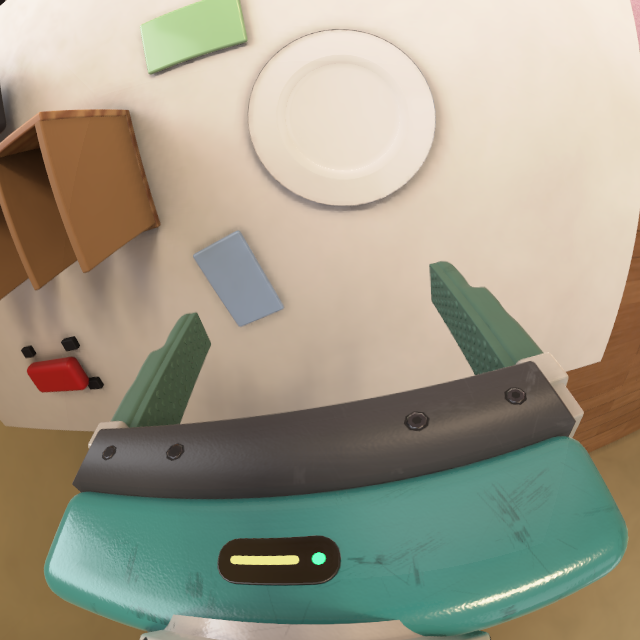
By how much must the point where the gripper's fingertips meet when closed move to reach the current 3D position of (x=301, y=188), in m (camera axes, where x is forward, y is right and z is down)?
(0.135, -0.014, -0.114)

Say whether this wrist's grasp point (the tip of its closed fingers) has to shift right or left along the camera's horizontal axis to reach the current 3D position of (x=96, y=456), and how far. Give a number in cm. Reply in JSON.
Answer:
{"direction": "left", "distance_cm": 5.2}

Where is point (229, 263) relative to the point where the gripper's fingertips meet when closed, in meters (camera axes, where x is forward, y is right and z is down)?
(0.176, -0.090, -0.052)

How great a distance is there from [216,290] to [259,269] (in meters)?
0.06

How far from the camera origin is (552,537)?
31mm

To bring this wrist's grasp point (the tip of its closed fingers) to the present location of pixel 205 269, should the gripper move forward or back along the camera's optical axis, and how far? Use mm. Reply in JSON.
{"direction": "forward", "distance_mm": 178}

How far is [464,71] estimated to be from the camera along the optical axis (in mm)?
228

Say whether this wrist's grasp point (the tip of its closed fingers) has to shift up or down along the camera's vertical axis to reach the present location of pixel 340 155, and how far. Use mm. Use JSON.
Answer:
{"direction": "up", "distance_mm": 143}

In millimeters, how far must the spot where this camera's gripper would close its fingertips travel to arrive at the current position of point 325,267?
193

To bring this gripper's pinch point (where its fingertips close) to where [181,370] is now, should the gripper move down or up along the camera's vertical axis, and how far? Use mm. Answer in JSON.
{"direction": "down", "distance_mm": 28}

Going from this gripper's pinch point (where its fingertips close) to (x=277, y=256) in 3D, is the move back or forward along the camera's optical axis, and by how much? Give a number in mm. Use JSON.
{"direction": "forward", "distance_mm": 179}

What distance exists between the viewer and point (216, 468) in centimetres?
5.7

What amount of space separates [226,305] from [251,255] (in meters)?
0.07

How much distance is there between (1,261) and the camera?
0.23 meters

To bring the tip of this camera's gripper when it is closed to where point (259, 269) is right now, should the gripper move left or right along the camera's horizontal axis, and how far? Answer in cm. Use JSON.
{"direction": "left", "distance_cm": 5.9}

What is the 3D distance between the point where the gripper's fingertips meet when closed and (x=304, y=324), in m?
0.22

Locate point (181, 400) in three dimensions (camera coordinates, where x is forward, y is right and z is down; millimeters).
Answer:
(121, -55, 32)

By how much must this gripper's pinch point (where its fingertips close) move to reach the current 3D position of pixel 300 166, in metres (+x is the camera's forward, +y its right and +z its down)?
(0.124, -0.014, -0.132)

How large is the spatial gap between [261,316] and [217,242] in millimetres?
96

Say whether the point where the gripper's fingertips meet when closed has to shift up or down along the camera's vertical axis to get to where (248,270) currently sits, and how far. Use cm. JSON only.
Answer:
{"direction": "up", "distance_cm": 4.4}
